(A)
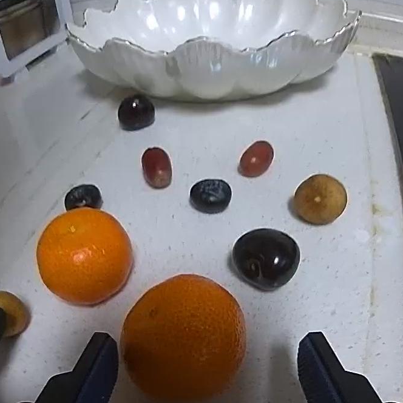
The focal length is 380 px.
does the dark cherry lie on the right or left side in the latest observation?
Right.
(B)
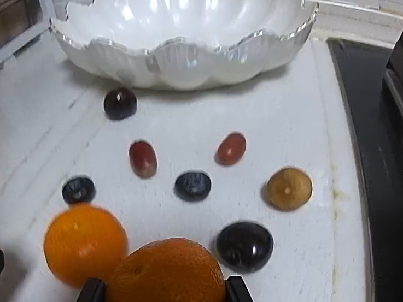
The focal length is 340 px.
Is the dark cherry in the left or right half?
Left.
